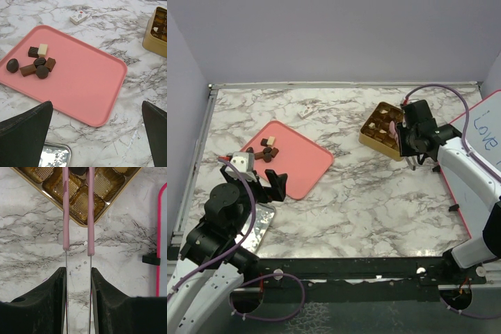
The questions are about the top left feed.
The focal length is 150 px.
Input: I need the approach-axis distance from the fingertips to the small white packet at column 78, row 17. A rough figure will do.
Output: Roughly 0.42 metres.
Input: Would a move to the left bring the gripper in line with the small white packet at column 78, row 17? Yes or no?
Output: Yes
